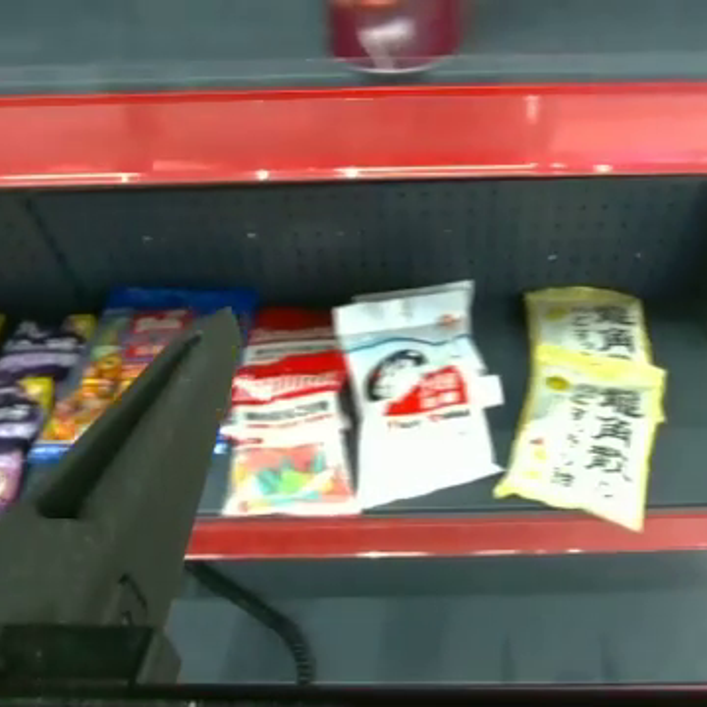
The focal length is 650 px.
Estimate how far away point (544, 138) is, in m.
0.297
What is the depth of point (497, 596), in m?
0.942
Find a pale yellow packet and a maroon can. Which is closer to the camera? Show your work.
Pale yellow packet: at (590, 419), depth ≈ 64.3 cm
Maroon can: at (393, 36), depth ≈ 28.0 cm
Compare the depths: 28.0 < 64.3
Closer: maroon can
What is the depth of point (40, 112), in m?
0.293
